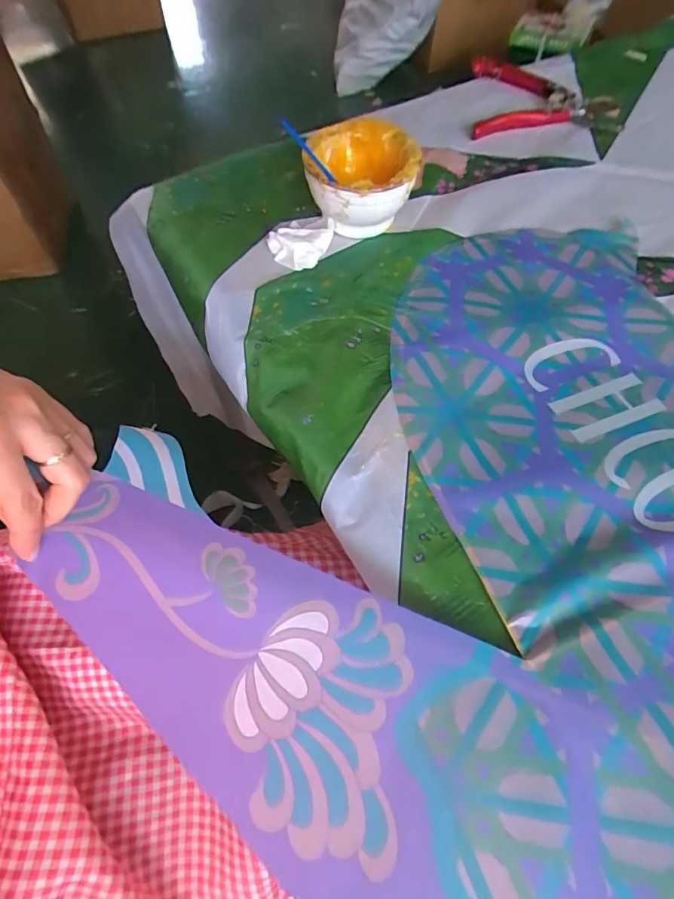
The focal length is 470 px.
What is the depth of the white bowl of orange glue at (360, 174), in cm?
41.9
